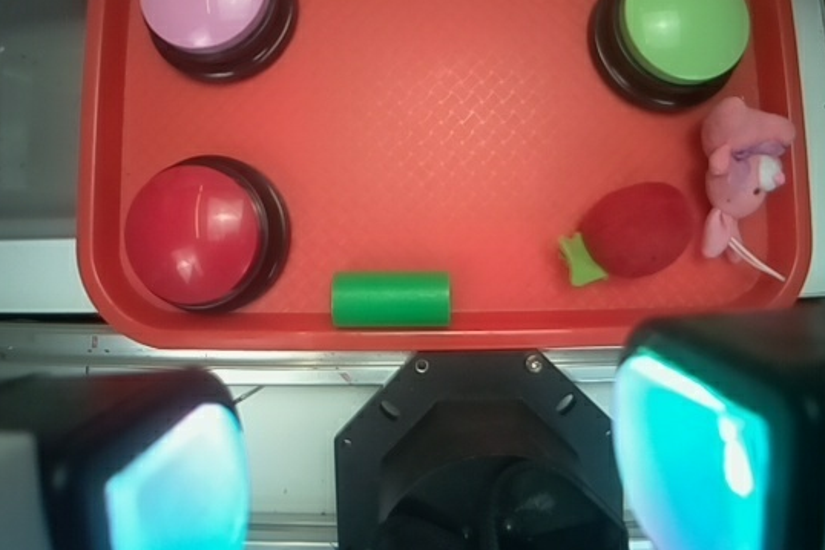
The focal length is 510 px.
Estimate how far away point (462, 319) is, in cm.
27.3
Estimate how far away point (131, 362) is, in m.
0.263
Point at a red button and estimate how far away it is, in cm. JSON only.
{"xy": [193, 232], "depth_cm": 24.0}
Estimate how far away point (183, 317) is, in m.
0.268
